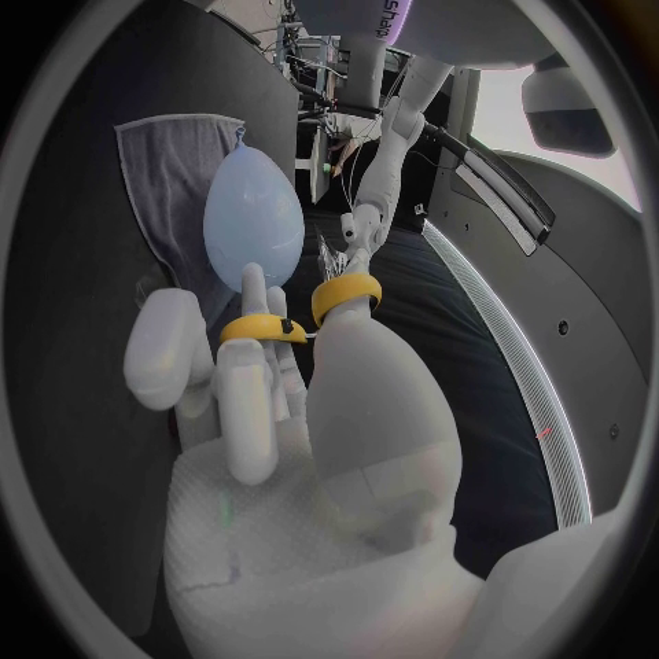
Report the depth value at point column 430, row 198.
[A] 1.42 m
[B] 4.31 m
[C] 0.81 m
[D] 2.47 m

D

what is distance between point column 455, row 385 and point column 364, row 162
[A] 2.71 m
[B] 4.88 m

A

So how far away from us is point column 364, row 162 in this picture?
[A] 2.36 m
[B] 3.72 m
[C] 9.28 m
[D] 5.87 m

A

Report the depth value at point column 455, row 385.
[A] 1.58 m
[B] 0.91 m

B

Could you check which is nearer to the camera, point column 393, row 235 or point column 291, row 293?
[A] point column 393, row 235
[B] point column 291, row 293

B

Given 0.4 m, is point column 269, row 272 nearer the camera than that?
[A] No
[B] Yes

B

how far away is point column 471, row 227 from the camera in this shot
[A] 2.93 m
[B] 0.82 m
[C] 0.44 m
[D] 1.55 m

D

